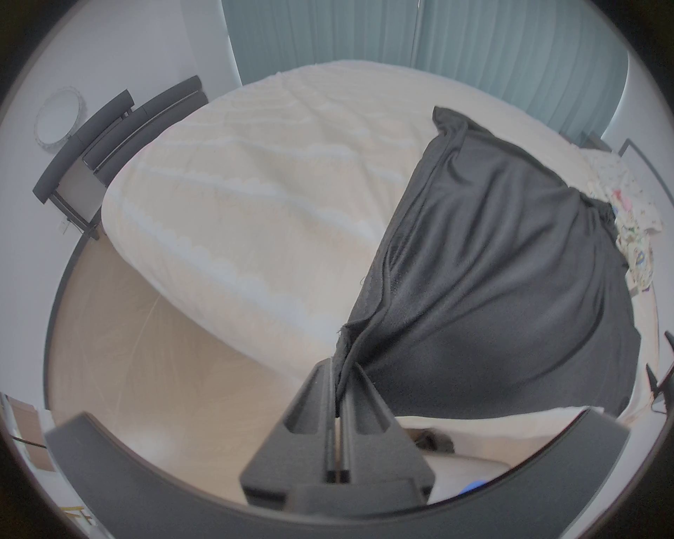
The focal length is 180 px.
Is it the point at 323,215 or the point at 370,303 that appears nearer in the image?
the point at 370,303

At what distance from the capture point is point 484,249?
11.4cm

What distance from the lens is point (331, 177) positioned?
0.499 ft

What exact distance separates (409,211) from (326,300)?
0.088 meters

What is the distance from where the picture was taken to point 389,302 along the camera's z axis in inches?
4.01

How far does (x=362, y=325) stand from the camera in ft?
0.321

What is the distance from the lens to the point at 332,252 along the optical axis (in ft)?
0.391

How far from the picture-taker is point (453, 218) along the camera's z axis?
125 mm

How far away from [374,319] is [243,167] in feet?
0.632

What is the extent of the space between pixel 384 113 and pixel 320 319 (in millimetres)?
316

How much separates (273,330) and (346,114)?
297 mm

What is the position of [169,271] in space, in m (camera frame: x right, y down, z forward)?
(-0.152, 0.002, 0.130)

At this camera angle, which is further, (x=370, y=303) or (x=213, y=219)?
(x=213, y=219)

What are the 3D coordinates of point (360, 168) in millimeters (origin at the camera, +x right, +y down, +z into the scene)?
(23, -93, 155)

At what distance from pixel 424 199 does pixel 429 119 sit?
23.1cm

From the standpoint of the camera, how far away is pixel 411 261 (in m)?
0.113

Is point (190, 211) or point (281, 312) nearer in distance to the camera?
point (281, 312)

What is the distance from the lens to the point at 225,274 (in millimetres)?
118

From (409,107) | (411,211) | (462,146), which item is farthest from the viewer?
(409,107)

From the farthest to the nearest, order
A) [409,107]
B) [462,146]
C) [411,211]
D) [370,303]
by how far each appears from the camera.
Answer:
1. [409,107]
2. [462,146]
3. [411,211]
4. [370,303]

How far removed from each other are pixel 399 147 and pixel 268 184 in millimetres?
152

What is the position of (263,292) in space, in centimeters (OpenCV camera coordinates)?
(-4.7, 1.5, 11.1)

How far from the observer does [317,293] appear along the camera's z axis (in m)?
0.109
